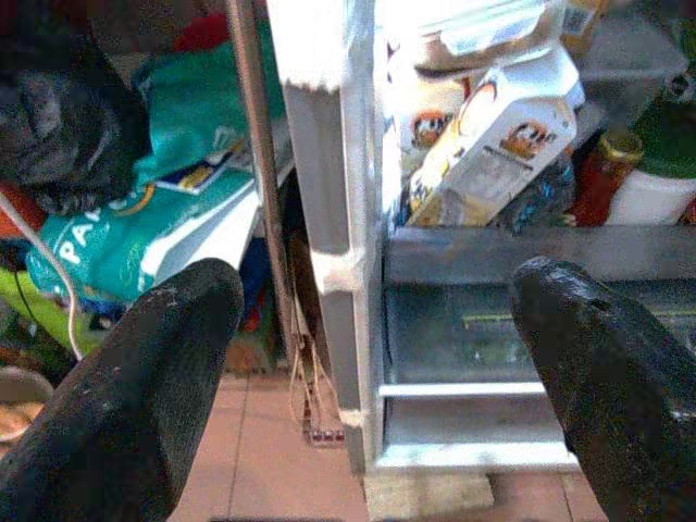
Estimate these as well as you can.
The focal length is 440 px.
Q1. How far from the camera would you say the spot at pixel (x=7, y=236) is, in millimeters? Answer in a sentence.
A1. From where the picture was taken, the spot at pixel (x=7, y=236) is about 489mm away.

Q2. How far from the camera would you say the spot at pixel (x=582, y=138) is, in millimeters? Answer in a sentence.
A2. From where the picture was taken, the spot at pixel (x=582, y=138) is about 392mm away.

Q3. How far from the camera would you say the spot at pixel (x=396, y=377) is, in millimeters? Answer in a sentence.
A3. From where the picture was taken, the spot at pixel (x=396, y=377) is about 461mm away.

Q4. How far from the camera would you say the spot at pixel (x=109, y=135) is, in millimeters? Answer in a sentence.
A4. From where the picture was taken, the spot at pixel (x=109, y=135) is about 449mm away.

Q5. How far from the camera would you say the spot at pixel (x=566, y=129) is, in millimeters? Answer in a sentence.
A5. From where the picture was taken, the spot at pixel (x=566, y=129) is about 342mm away.

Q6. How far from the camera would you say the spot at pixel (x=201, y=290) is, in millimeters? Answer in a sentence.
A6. From where the picture was taken, the spot at pixel (x=201, y=290) is about 80mm away.

